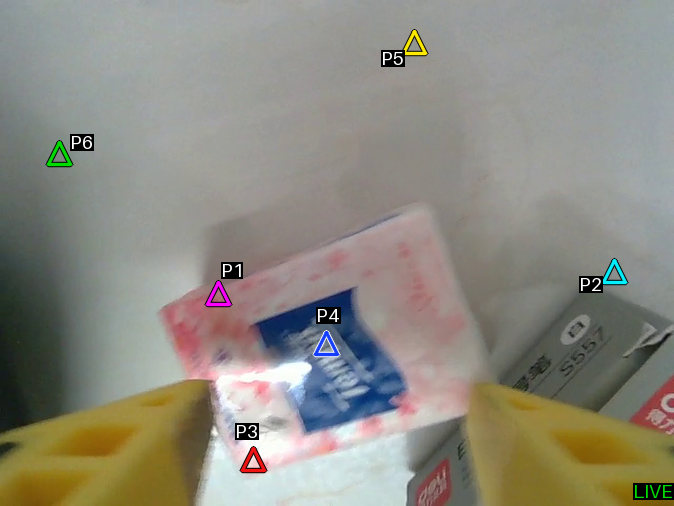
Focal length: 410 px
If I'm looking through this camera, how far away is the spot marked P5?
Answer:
about 4.3 in
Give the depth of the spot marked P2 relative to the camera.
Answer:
about 4.4 in
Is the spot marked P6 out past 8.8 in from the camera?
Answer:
no
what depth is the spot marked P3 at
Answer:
about 4.3 in
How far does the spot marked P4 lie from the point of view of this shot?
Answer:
about 3.9 in
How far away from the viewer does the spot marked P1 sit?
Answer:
about 4.0 in
